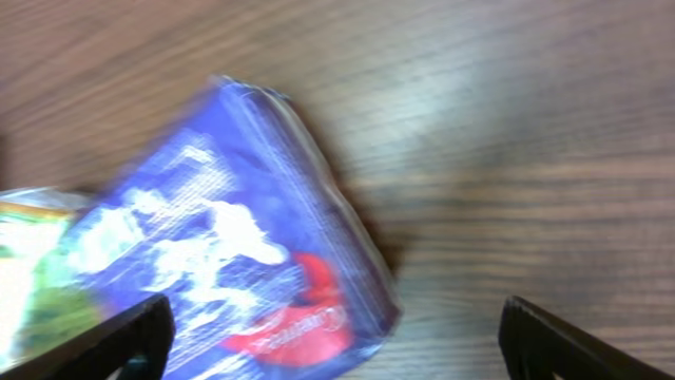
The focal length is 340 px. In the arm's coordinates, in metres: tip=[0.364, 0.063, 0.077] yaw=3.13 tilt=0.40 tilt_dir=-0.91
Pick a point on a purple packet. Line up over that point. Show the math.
Purple packet: pixel (226, 230)
Spot straight below the gripper: (357, 271)
Offset right in the picture ≈ -0.053 m
Offset up in the picture ≈ 0.012 m
Picture right, in the arm's axes = (cos(yaw), sin(yaw)) = (cos(3.13), sin(3.13)) = (-1.000, 0.012)
Picture up, in the arm's axes = (-sin(yaw), cos(yaw)) = (-0.012, -1.000)
Move = offset right × picture right + offset up × picture up = -0.053 × (-1.000, 0.012) + 0.012 × (-0.012, -1.000) = (0.053, -0.013) m
New position = tip + move = (0.364, 0.063) + (0.053, -0.013) = (0.417, 0.050) m
Distance to move = √(0.053² + (-0.013)²) = 0.055 m
Lined up to begin with (within 0.02 m)? 0.055 ≥ 0.02, so no
